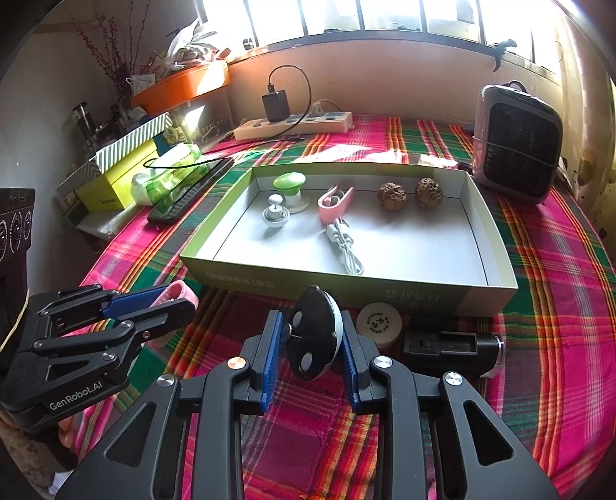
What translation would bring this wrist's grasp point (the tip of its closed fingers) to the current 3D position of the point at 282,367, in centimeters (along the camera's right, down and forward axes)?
(-1.6, 3.2, 0.8)

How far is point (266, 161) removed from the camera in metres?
0.35

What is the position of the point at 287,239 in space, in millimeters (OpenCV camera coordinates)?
(-17, -17, 213)

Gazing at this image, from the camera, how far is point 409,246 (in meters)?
0.18

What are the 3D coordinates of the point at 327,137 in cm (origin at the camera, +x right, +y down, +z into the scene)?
(3.8, -21.3, 38.0)

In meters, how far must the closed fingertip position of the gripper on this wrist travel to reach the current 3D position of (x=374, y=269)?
0.07

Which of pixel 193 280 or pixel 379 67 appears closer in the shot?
pixel 193 280

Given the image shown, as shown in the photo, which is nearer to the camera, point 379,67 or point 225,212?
point 225,212

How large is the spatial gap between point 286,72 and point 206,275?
1.821 feet

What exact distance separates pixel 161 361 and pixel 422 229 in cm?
24.8

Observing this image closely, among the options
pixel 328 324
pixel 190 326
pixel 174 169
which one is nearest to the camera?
pixel 328 324

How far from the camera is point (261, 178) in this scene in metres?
0.27

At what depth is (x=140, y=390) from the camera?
13.2cm

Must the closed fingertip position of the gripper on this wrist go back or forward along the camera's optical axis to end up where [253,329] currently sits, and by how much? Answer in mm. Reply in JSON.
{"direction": "forward", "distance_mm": 30}

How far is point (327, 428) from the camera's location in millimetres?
107

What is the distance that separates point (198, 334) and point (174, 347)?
0.02m

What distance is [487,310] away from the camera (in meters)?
0.12

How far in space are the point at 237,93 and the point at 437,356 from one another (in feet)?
2.35

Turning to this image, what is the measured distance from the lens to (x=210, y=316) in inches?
6.79

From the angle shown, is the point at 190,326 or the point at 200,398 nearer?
the point at 200,398

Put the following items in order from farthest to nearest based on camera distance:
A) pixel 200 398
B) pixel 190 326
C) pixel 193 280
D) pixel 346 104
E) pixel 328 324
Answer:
pixel 346 104 → pixel 193 280 → pixel 190 326 → pixel 328 324 → pixel 200 398

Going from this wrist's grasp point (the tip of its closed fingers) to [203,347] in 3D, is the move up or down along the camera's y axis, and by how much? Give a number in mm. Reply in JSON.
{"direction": "down", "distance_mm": 30}

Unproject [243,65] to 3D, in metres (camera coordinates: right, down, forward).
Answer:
(-0.168, -0.516, 0.463)

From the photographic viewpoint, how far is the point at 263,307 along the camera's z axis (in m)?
0.17

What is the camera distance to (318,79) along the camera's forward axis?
0.45m

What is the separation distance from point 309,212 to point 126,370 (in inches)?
8.05

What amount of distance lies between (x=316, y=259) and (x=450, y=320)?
0.11 m
